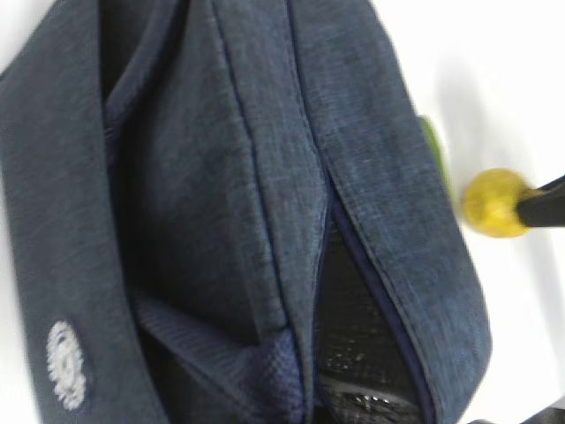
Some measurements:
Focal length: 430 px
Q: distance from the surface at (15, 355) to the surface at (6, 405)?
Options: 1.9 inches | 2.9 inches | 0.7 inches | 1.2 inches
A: 1.2 inches
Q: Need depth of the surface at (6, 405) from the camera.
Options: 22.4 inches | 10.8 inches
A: 10.8 inches
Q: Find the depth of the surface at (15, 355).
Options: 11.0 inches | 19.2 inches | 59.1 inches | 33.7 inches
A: 11.0 inches
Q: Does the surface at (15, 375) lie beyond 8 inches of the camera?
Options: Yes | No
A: Yes
